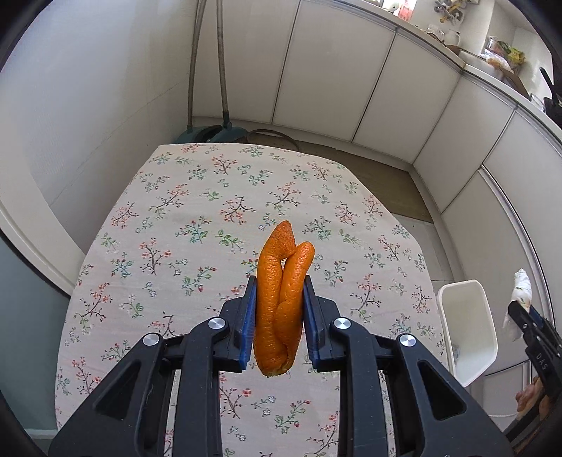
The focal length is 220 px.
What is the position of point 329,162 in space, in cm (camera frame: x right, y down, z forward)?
(11.5, -16.0, 48.7)

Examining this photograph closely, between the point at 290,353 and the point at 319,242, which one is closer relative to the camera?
the point at 290,353

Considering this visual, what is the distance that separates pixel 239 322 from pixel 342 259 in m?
0.282

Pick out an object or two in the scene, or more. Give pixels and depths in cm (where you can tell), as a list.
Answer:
- peel [281, 302]: 9.7 cm
- bin [467, 327]
- table [197, 225]: 31.8 cm
- wad [519, 295]

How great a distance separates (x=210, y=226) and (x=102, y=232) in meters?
0.194

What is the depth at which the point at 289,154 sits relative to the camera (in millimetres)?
457

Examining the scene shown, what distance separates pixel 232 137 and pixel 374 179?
26.77 inches

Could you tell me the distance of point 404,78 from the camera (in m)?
0.662

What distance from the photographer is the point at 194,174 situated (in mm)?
378

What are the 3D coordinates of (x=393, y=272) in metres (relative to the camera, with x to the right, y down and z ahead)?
(0.196, 0.075, 0.336)

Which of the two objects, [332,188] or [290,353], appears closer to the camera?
[290,353]

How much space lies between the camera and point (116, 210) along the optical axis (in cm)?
30.1

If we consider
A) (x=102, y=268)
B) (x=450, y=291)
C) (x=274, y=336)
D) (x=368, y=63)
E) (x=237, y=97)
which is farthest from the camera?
(x=237, y=97)

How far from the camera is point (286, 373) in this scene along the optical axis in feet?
0.718

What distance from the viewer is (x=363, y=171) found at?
3.218ft

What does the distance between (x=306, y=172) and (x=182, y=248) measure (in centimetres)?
27.9

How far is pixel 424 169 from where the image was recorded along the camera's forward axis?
929mm

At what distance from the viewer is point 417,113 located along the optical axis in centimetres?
78.2
